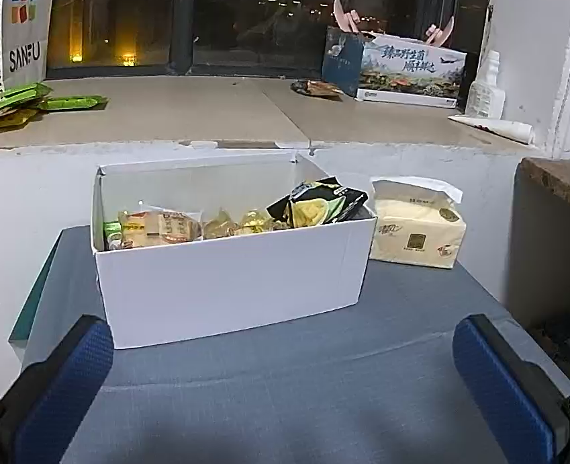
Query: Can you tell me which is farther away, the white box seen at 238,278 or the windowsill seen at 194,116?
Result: The windowsill.
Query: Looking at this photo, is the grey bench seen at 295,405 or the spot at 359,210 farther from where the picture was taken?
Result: The spot at 359,210.
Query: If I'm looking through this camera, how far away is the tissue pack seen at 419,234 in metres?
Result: About 0.547 metres.
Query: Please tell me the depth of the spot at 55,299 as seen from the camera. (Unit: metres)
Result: About 0.435 metres.
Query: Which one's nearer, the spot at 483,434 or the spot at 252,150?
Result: The spot at 483,434.
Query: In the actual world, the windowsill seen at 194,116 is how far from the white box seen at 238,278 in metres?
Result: About 0.382 metres.
